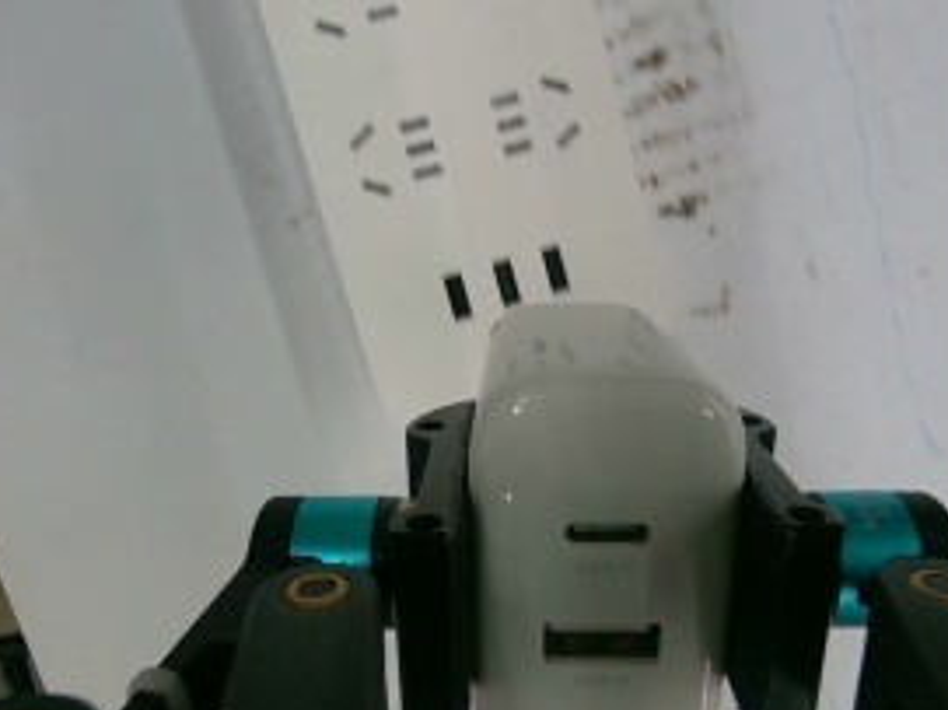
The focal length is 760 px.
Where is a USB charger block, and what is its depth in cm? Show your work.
Position in the image: (603, 561)
Edges: (481, 532), (732, 555)
Size in the image = √((732 − 481)² + (555 − 532)²) = 252 px
Physical size ≈ 2.8 cm
Distance = focal length × physical size ÷ size in the image = 760 × 2.8 ÷ 252 = 8.4 cm
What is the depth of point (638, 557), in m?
0.09
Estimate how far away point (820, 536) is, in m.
0.08
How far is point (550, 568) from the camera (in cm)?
8.5
